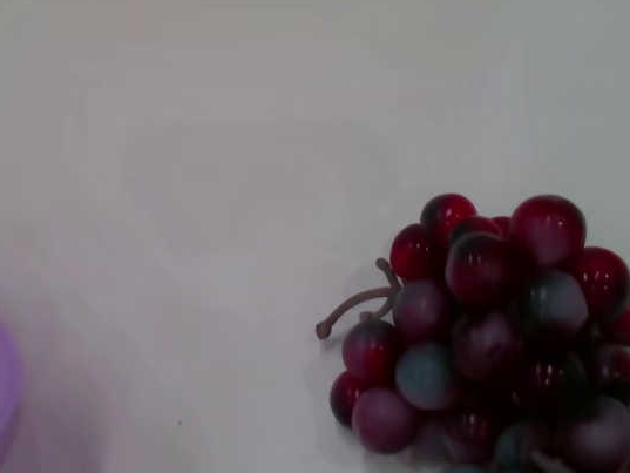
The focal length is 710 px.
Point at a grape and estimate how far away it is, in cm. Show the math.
Position in the image: (383, 421)
Opposite edges: (352, 421), (417, 421)
Size in the image = 417 - 352 = 65 px
Physical size ~ 1.7 cm
Depth = focal length * physical size / size in the image = 710 * 1.7 / 65 = 18.6 cm
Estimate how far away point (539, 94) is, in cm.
28.7
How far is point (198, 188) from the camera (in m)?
0.273
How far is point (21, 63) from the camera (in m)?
0.324
